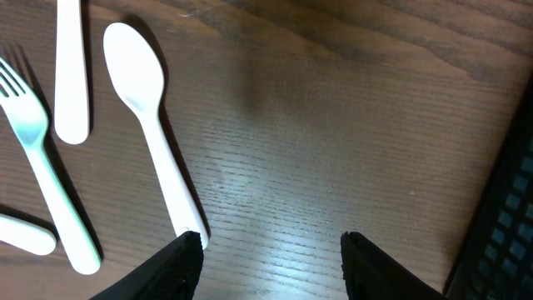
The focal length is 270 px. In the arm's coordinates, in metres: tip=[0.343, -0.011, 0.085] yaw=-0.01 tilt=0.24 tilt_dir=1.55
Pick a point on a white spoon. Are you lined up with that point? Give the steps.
White spoon: at (134, 66)
Spot straight below the gripper: (267, 168)
Gap right in the image ≈ -0.083 m
Gap up in the image ≈ 0.068 m
Image right, in the arm's axes = (cos(yaw), sin(yaw)) = (cos(-0.01), sin(-0.01)) = (1.000, -0.010)
Image up, in the arm's axes = (-sin(yaw), cos(yaw)) = (0.010, 1.000)
Move = gap right × image right + gap up × image up = -0.083 × (1.000, -0.010) + 0.068 × (0.010, 1.000) = (-0.082, 0.069) m
New position = tip + move = (0.343, -0.011) + (-0.082, 0.069) = (0.261, 0.058) m
Length of the move = √((-0.082)² + 0.069²) = 0.107 m
Lined up (within 0.02 m)? 0.107 ≥ 0.02, so no
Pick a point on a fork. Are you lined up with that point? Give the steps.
Fork: at (21, 104)
Spot straight below the gripper: (267, 168)
Gap right in the image ≈ -0.162 m
Gap up in the image ≈ 0.043 m
Image right, in the arm's axes = (cos(yaw), sin(yaw)) = (cos(-0.01), sin(-0.01)) = (1.000, -0.010)
Image up, in the arm's axes = (-sin(yaw), cos(yaw)) = (0.010, 1.000)
Move = gap right × image right + gap up × image up = -0.162 × (1.000, -0.010) + 0.043 × (0.010, 1.000) = (-0.162, 0.045) m
New position = tip + move = (0.343, -0.011) + (-0.162, 0.045) = (0.181, 0.034) m
Length of the move = √((-0.162)² + 0.045²) = 0.168 m
Lined up (within 0.02 m)? 0.168 ≥ 0.02, so no
